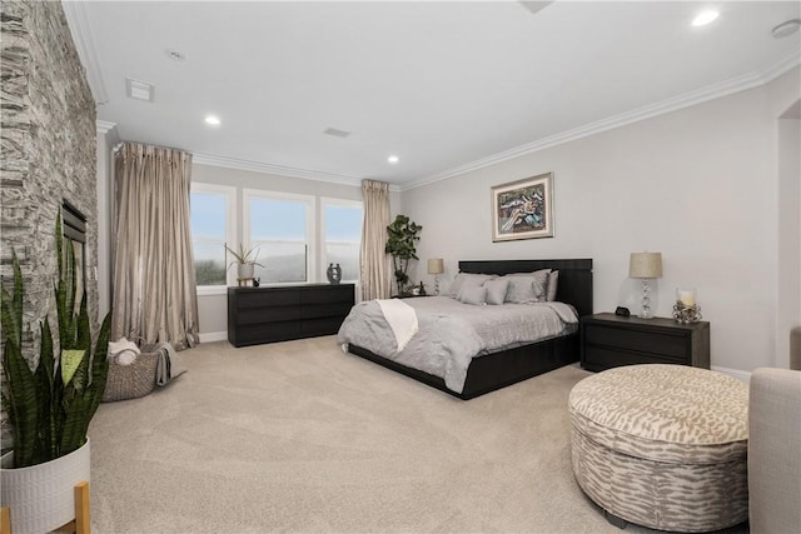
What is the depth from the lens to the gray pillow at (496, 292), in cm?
421.1
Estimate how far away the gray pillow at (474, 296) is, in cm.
432.4
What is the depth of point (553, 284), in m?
4.18
